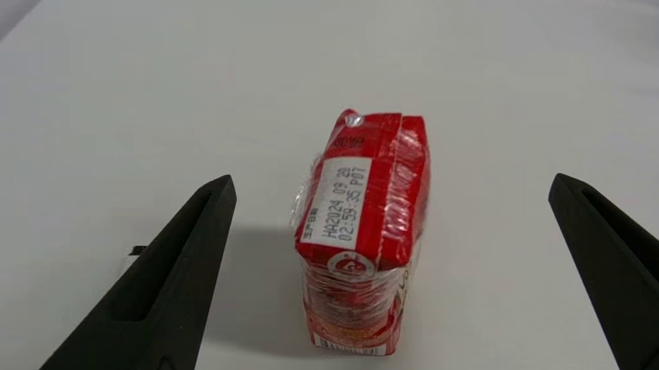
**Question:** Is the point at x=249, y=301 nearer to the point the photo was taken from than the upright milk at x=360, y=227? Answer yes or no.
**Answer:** no

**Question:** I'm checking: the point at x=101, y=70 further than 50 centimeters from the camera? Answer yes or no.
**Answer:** no

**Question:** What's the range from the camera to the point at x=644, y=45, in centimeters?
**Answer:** I'd estimate 27.3 centimeters.

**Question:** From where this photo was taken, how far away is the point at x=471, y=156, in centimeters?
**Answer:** I'd estimate 22.0 centimeters.

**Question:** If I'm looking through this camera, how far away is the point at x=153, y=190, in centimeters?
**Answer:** Somewhere near 21.4 centimeters.

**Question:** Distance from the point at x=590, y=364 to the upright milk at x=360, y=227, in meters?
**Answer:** About 0.127 meters.

